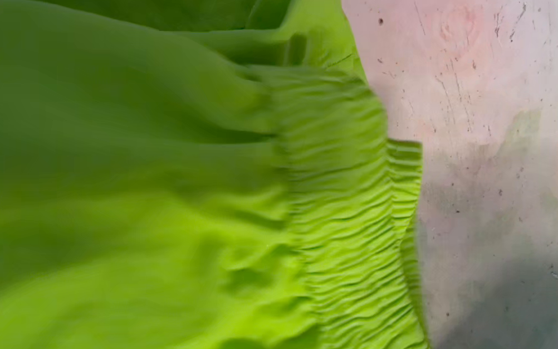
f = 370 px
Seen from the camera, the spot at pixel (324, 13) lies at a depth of 177 mm.
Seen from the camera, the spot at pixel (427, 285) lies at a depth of 242 mm.
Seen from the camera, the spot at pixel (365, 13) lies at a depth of 209 mm.
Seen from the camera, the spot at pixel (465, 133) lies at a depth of 240 mm.
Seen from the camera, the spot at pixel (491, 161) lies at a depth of 250 mm.
